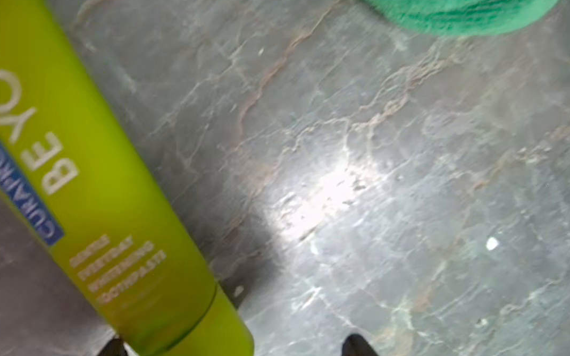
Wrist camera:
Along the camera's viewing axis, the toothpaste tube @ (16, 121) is eight centimetres out.
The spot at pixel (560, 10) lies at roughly fourteen centimetres from the camera.
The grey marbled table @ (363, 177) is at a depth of thirteen centimetres.
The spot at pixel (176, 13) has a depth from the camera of ten centimetres.
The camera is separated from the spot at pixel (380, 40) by thirteen centimetres.
